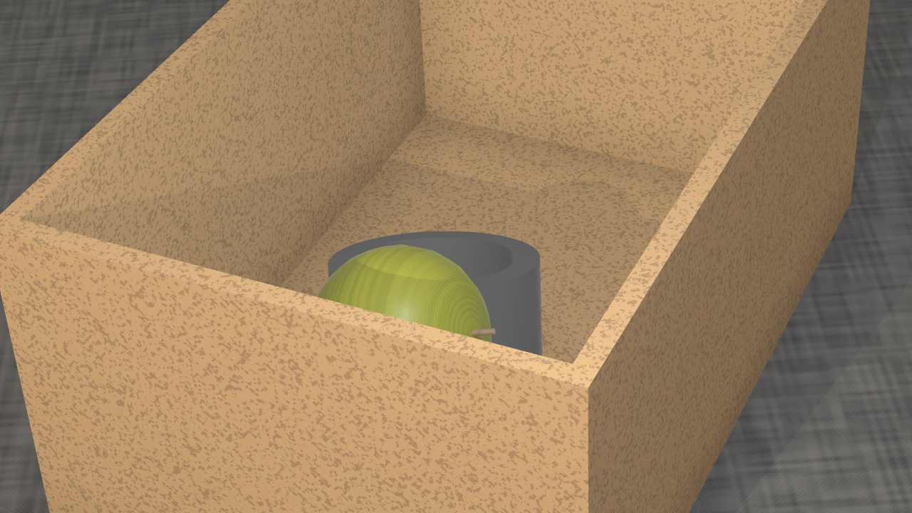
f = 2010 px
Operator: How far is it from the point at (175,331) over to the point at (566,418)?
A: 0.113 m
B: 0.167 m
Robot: B
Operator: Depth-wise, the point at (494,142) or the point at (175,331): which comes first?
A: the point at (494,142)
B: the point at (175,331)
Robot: B
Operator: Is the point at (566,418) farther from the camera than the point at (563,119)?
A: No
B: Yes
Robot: A
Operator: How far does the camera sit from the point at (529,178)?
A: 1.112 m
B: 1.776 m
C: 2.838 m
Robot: A
